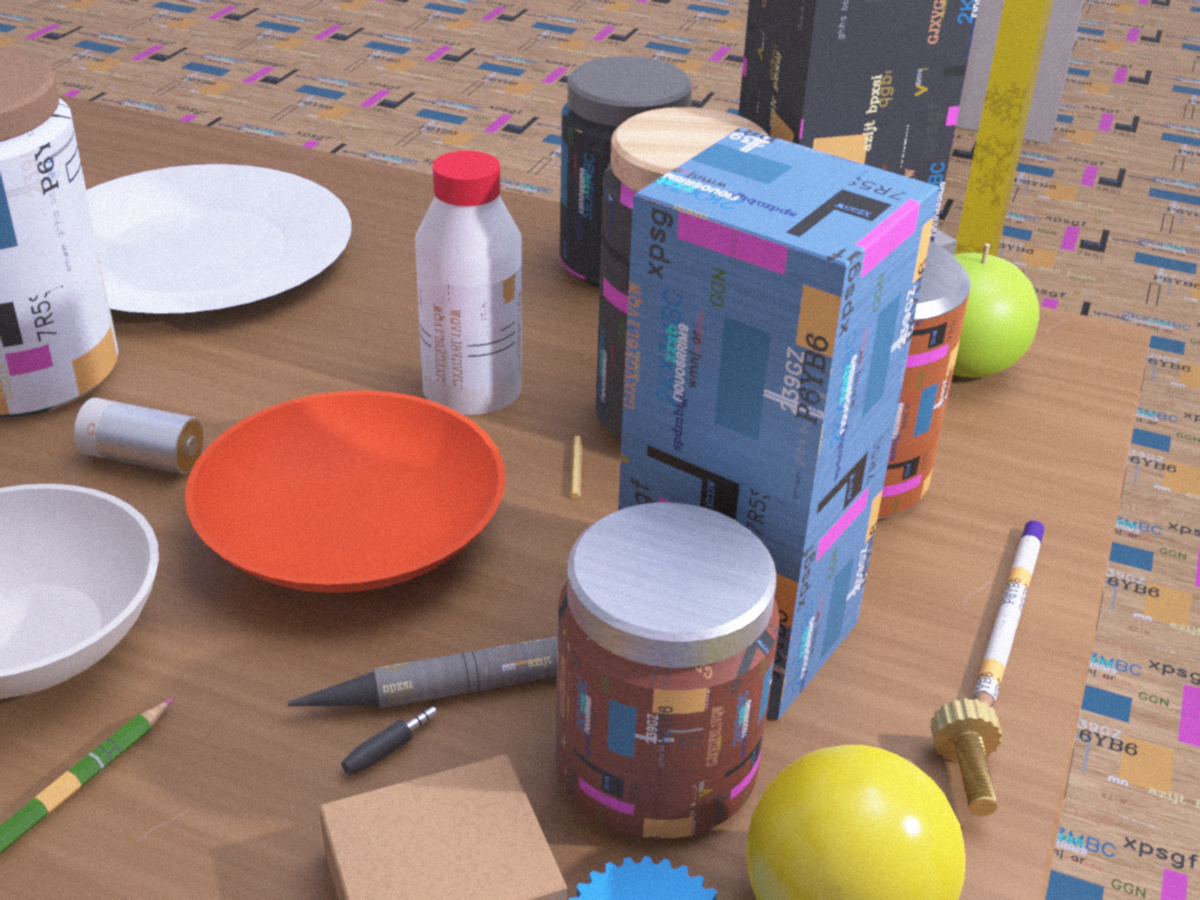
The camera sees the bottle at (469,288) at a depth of 0.65 m.
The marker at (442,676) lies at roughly 0.53 m from the camera.
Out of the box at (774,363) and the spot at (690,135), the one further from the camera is the spot at (690,135).
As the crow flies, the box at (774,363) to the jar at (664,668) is 0.10 m.
